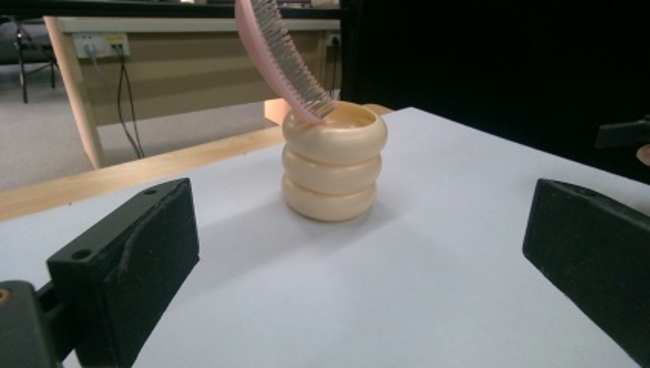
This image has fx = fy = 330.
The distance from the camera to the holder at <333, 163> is 0.301 meters.
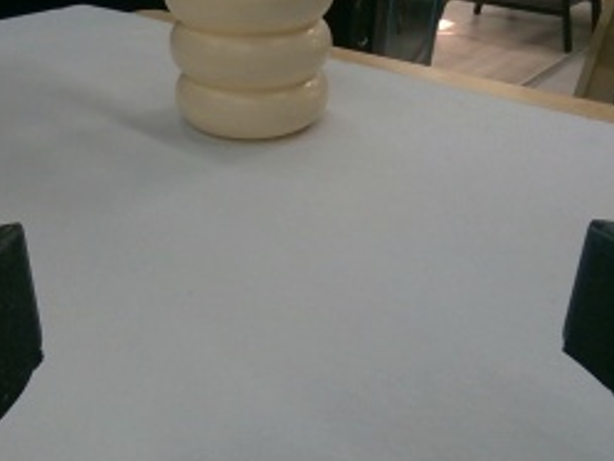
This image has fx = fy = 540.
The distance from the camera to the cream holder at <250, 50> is 0.307 meters.
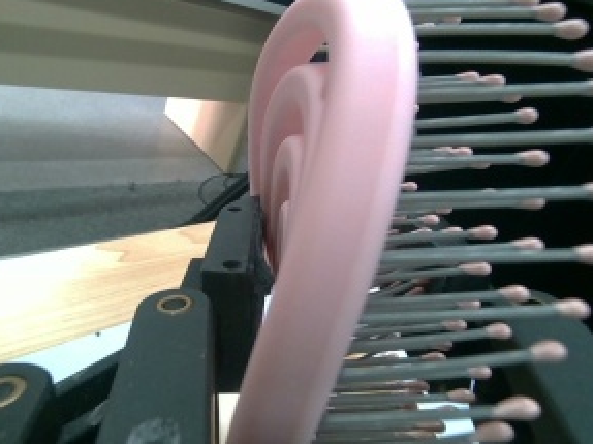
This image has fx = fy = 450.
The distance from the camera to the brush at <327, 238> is 0.048 meters.
